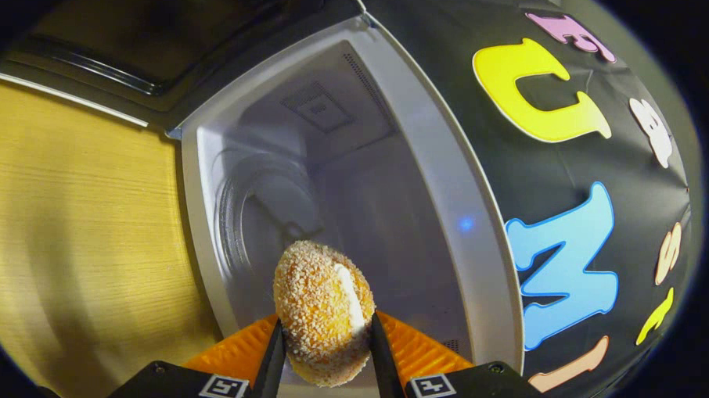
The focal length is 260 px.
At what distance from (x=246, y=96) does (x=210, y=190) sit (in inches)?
4.04

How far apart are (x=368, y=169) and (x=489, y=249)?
333 mm

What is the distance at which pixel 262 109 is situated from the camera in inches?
9.04

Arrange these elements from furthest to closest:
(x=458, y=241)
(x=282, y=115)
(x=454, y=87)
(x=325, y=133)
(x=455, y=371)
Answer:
(x=454, y=87) > (x=325, y=133) > (x=282, y=115) > (x=458, y=241) > (x=455, y=371)

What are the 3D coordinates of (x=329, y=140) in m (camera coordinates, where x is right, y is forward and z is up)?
(-0.039, 0.398, 0.109)

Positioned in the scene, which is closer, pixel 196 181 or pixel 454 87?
pixel 196 181

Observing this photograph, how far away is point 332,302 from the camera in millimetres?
118

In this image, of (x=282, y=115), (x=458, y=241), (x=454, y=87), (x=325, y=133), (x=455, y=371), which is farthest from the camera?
(x=454, y=87)

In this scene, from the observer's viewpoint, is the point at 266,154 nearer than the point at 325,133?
Yes

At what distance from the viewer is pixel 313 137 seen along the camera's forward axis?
14.48 inches

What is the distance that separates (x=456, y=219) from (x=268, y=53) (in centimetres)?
19.4

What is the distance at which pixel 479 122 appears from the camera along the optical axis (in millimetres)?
425

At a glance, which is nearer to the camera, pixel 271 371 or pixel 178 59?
pixel 271 371

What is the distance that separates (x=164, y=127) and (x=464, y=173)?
259 millimetres

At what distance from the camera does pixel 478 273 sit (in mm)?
111

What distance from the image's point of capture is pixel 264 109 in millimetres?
233

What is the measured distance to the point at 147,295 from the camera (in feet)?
0.448

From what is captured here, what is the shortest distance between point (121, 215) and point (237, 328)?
0.493 ft

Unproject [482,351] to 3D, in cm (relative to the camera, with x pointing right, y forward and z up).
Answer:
(7.6, 10.2, -9.5)

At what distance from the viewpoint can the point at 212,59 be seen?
14.6cm

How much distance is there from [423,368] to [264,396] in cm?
6.2

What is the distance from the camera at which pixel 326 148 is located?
411 mm

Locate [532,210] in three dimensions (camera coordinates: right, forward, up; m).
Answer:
(0.341, 0.387, -0.019)
